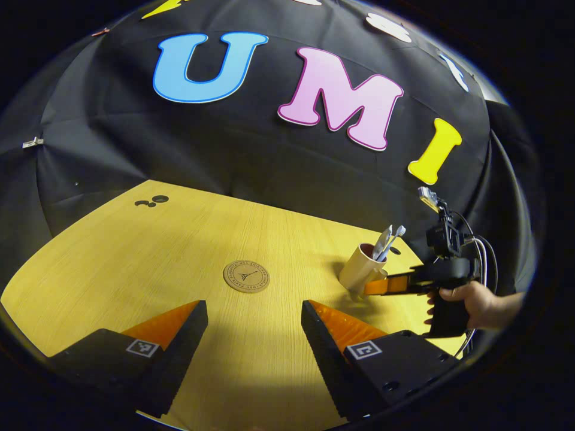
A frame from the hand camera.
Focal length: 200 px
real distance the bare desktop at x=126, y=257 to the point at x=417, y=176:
0.904 metres
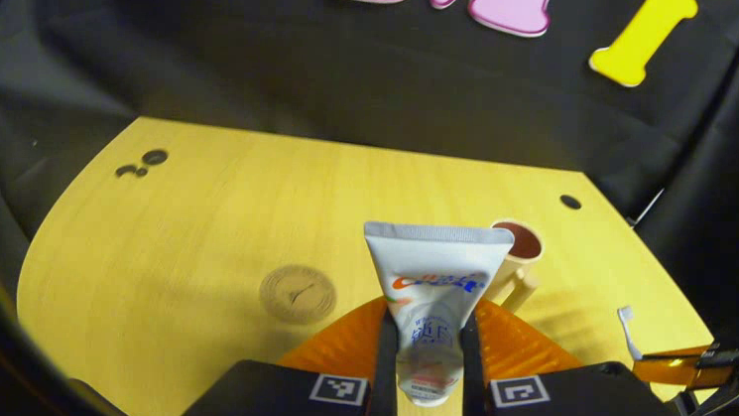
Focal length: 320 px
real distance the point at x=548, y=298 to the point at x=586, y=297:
0.077 metres
